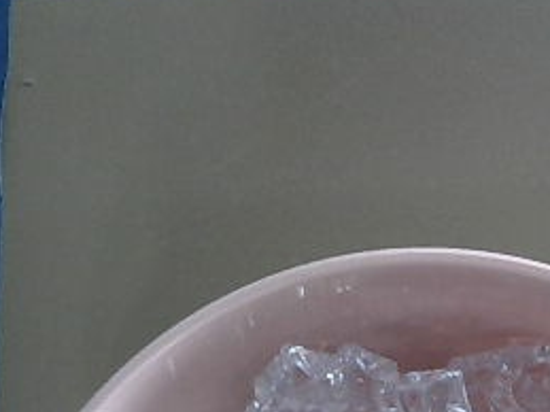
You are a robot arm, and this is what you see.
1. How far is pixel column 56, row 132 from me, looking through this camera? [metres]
Roughly 0.351 metres from the viewpoint.
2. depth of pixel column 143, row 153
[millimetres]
Approximately 343 millimetres.
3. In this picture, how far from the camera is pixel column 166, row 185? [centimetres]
Around 34.0 centimetres.
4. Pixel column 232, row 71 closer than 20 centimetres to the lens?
No.
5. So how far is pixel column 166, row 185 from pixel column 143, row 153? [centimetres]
1.4 centimetres
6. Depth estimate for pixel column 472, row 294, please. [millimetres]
Its depth is about 233 millimetres.
